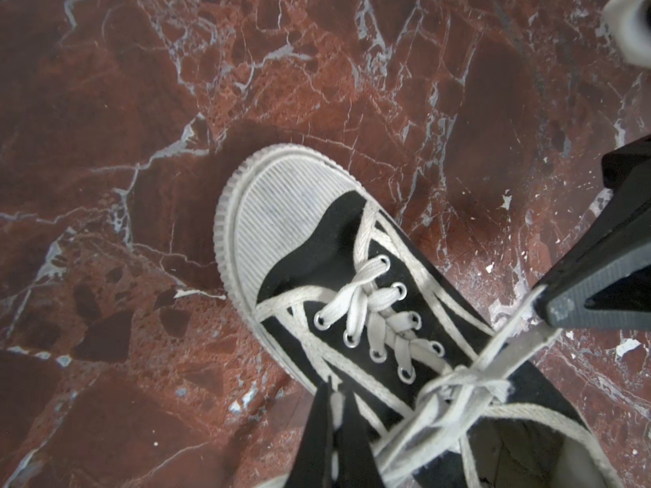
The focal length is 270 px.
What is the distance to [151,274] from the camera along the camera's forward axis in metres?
0.156

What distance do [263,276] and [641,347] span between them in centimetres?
31.7

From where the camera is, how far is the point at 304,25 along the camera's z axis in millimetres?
181

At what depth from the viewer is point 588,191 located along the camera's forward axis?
220 mm

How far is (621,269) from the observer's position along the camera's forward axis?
0.104 meters

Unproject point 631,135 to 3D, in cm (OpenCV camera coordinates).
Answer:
(27.4, -9.0, 23.4)

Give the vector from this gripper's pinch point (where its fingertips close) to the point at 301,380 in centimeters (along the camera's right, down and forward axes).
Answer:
(-1.4, 1.2, 4.1)

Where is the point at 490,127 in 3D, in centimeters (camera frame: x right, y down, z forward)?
(12.6, -8.3, 20.5)

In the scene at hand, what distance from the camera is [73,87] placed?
0.506 feet

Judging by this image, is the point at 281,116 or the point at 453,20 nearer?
the point at 281,116

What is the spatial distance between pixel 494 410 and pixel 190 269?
167 millimetres

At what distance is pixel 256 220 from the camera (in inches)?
5.16

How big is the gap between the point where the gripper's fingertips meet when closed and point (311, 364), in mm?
36

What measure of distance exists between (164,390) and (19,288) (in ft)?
0.283

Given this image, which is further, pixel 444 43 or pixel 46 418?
pixel 444 43

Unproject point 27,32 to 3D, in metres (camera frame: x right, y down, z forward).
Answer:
(-0.158, -0.105, 0.152)

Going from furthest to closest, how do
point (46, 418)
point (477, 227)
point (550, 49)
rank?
point (550, 49)
point (477, 227)
point (46, 418)

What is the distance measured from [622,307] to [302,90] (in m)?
0.196

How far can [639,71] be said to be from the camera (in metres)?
0.241

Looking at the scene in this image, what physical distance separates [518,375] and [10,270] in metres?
0.255

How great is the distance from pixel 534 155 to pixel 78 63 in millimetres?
307

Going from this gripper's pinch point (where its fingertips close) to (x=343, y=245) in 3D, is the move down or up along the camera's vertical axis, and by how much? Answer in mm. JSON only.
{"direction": "up", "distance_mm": 50}

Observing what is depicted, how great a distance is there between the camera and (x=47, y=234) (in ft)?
0.486

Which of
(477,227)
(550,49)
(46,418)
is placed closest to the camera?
(46,418)

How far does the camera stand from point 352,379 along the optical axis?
0.418ft

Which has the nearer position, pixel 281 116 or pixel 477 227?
pixel 281 116

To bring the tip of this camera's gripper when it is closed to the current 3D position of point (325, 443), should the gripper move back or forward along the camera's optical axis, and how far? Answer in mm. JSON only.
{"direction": "back", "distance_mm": 26}
